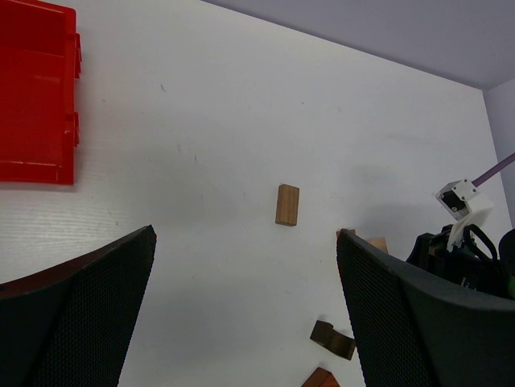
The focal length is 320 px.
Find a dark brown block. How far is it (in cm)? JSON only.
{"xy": [286, 211], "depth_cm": 47.6}
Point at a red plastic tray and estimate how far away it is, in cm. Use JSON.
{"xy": [40, 40], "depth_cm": 36.1}
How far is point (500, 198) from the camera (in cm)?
77.7
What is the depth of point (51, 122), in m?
0.369
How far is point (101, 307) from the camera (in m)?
0.100
